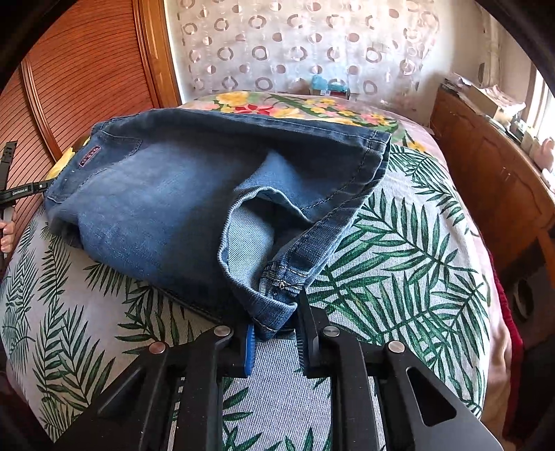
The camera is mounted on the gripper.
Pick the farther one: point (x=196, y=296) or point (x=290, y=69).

Point (x=290, y=69)

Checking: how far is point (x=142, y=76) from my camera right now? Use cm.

71.4 cm

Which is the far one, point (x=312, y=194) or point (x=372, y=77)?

Point (x=372, y=77)

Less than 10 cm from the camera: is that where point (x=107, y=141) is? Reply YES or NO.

NO

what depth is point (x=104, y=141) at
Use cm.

24.8 cm

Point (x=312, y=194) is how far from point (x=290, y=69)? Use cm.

182.2 cm

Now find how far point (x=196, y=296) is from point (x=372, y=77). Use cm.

191.8 cm

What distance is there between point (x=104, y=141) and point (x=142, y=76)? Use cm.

91.3 cm

